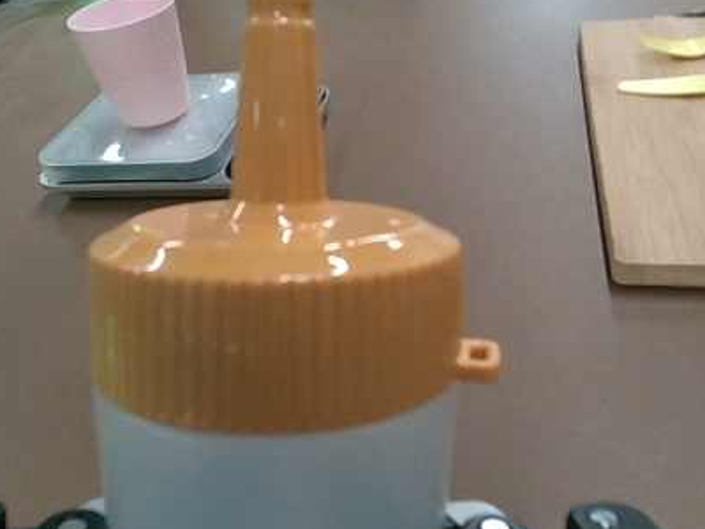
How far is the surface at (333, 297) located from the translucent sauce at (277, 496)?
24mm or so.
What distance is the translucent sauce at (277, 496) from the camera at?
About 79mm.
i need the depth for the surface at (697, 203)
It's 384mm away.
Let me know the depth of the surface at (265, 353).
I'd say 75mm.
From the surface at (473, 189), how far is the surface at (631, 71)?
The distance is about 176mm.
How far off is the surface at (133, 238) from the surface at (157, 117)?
Estimated: 445mm.
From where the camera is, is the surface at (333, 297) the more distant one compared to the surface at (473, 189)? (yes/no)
no
